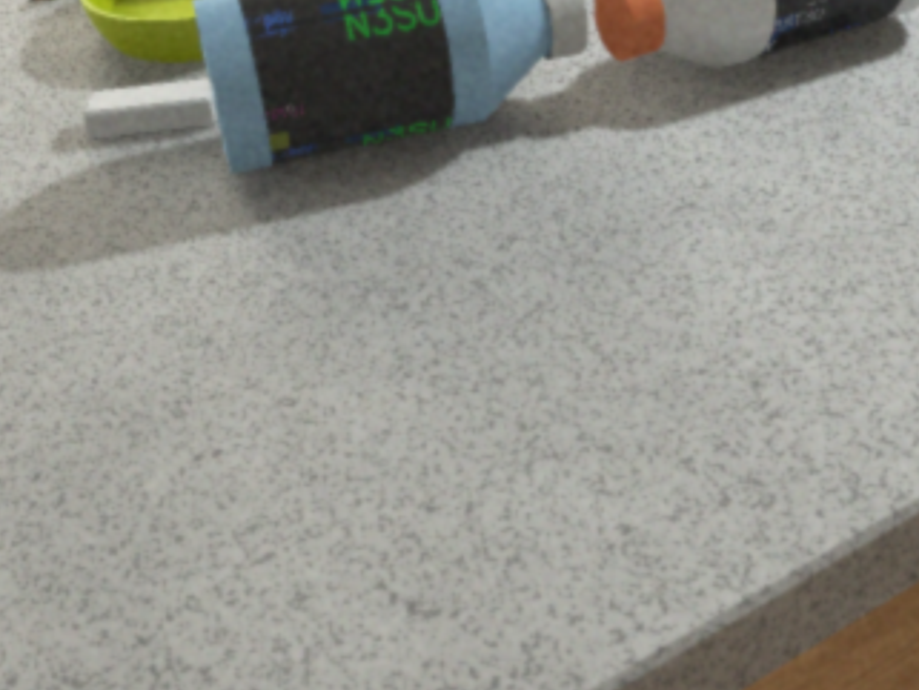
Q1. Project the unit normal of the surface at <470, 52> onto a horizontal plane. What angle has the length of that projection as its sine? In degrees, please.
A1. around 76 degrees

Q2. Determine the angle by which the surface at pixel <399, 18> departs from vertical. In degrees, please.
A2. around 44 degrees

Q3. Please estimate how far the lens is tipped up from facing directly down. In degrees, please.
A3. around 52 degrees

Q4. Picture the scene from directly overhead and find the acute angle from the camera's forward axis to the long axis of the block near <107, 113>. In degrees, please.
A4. around 90 degrees

